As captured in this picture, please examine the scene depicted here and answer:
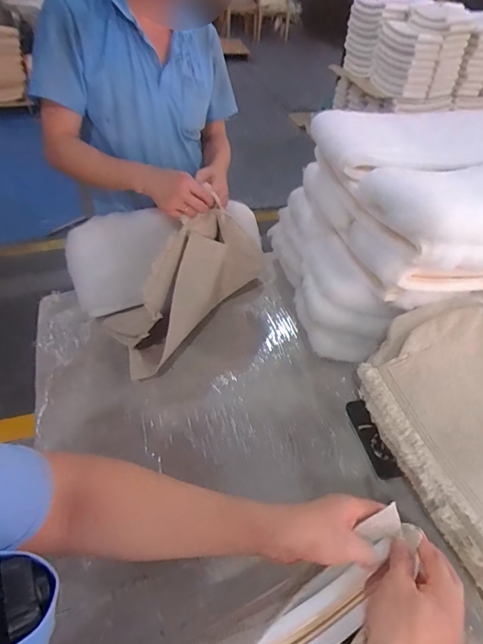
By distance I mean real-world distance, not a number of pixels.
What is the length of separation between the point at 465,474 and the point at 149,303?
603 mm

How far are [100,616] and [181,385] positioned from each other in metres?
0.431

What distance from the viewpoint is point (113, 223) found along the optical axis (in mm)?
967

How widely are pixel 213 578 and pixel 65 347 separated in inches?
22.46

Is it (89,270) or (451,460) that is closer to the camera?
(451,460)

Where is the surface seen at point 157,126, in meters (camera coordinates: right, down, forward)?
(-0.199, -0.466, 0.973)

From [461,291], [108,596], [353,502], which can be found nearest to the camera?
[353,502]

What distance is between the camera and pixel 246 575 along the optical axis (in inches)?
24.51

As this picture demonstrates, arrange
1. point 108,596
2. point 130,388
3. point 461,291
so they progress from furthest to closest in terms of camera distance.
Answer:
point 130,388
point 461,291
point 108,596

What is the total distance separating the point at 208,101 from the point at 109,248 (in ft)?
1.421

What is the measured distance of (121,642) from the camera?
1.889 ft

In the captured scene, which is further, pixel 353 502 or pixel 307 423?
pixel 307 423

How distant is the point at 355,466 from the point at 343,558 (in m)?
0.382

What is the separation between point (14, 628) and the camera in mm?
258

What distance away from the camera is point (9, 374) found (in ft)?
6.202

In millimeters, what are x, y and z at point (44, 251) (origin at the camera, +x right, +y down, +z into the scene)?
(-1099, -392, 2276)

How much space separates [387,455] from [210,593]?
391 mm

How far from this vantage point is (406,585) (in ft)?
1.366

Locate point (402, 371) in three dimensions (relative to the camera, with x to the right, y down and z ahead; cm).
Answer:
(27.3, 8.4, 69.1)

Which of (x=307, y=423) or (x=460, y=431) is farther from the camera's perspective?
(x=307, y=423)

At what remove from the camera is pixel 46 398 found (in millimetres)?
825

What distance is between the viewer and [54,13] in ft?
2.452

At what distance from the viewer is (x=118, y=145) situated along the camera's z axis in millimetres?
999
